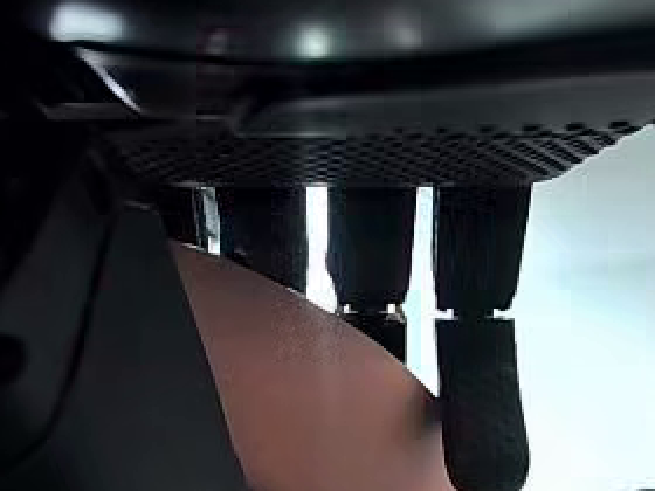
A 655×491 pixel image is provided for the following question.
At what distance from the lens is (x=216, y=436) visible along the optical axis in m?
0.078

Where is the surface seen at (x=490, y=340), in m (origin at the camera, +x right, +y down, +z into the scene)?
(0.031, 0.018, 0.133)

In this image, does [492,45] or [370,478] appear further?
[370,478]

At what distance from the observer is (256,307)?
0.374 feet

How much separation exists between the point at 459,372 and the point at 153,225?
7.8 cm

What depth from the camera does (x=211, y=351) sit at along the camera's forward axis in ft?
0.355

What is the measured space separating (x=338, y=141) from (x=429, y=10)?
2.5cm

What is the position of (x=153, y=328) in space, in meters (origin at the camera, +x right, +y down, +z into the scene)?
(-0.017, 0.008, 0.067)

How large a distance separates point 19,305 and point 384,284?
9.7 centimetres

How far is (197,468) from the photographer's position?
0.238 feet

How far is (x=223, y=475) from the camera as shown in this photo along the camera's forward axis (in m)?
0.078

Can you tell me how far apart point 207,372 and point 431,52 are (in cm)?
4.2

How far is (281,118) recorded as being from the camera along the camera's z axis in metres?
0.063

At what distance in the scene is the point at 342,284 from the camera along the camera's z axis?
0.142 metres

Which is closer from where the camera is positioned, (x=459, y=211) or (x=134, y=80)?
(x=134, y=80)

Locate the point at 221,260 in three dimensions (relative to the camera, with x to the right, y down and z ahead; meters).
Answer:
(-0.017, 0.003, 0.114)

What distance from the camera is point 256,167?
86mm

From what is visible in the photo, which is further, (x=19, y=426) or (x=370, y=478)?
(x=370, y=478)

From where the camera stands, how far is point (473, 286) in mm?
133

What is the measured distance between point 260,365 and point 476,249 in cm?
4.6
